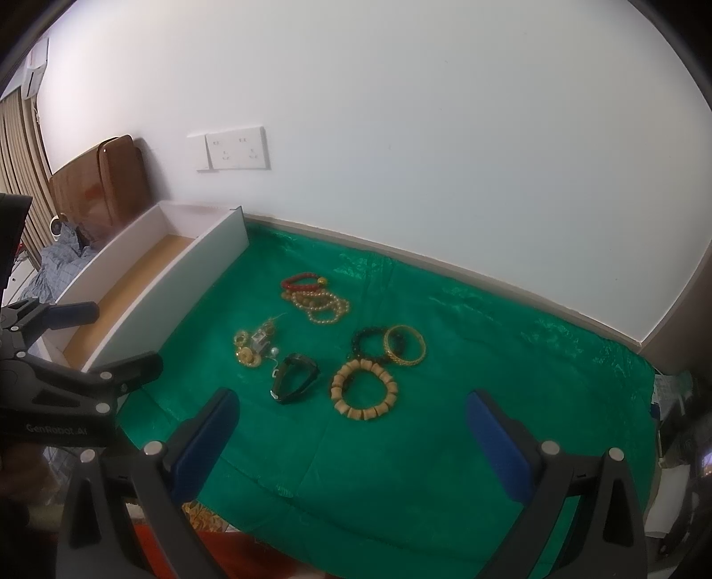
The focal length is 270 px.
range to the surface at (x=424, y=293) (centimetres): 46.6
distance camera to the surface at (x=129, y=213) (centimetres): 58.8
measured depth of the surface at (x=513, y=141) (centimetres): 28.1
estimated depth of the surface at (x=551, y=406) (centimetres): 32.5
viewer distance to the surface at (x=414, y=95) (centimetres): 29.5
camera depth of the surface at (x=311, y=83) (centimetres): 32.6
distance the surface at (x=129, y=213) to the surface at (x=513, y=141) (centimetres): 95.1
